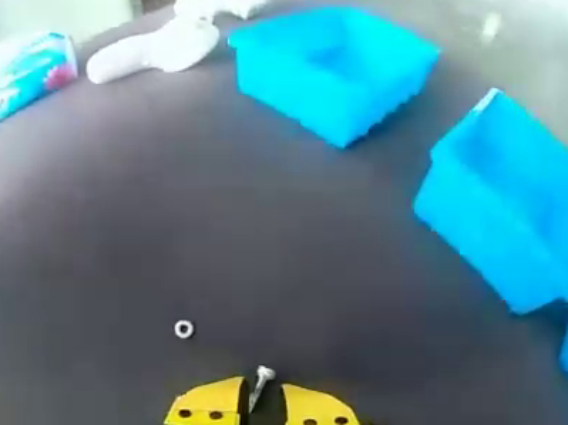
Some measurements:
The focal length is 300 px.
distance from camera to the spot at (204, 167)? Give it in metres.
The camera is 0.189m from the spot at (204, 167).
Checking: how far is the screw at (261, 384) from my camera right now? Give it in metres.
The camera is 0.118m from the screw at (261, 384).
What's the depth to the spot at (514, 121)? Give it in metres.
The camera is 0.207m from the spot at (514, 121).
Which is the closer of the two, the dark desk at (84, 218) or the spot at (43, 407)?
The spot at (43, 407) is nearer the lens.
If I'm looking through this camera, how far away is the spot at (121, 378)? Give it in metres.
The spot at (121, 378) sits about 0.113m away.
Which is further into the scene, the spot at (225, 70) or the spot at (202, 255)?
Looks like the spot at (225, 70).
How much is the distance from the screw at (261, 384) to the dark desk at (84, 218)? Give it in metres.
approx 0.145m
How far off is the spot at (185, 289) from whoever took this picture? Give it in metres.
Its depth is about 0.143m.
